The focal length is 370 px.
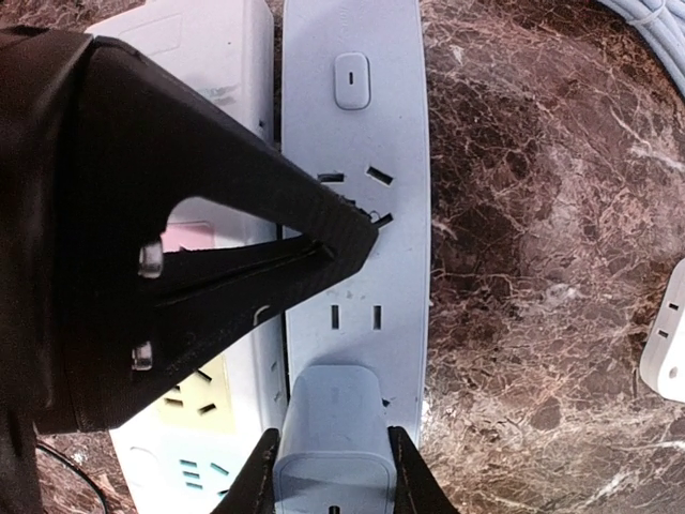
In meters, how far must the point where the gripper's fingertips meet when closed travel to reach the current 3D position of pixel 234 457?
0.051

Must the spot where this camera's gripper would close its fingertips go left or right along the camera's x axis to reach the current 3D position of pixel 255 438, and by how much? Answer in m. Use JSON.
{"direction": "left", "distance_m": 0.028}

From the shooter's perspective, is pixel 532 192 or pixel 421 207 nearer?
pixel 421 207

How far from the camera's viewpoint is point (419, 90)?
98mm

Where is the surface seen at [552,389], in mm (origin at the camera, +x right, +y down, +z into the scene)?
(94, 56, 131)

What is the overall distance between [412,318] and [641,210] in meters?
0.113

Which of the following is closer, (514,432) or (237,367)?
(237,367)

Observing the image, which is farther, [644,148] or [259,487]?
[644,148]

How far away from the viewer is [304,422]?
0.082m

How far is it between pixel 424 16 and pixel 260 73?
0.070 metres

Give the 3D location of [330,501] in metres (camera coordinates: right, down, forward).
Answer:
(-0.001, 0.055, 0.071)

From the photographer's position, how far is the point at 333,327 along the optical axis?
109mm

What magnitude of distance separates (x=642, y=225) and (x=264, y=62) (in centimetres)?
16.2

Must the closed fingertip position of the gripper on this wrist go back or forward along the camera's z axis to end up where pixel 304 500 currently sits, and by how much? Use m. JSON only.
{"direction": "back", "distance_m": 0.022}

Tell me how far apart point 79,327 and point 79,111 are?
0.090ft

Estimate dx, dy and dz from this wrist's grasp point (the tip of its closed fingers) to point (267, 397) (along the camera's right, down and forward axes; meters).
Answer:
(-0.023, -0.005, 0.023)

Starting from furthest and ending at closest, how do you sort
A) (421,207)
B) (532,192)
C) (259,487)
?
(532,192) > (421,207) > (259,487)

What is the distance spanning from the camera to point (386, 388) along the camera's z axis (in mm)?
111

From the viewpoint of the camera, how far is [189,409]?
0.391 ft

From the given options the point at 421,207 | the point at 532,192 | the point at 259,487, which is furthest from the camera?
the point at 532,192

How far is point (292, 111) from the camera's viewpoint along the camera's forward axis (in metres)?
0.103

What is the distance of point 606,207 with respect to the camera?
0.118m

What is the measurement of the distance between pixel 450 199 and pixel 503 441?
108 millimetres

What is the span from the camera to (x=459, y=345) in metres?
0.134

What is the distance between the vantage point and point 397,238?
104 millimetres

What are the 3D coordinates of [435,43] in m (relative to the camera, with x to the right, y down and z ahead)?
(0.039, -0.082, 0.120)

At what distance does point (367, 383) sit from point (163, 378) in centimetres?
5.9
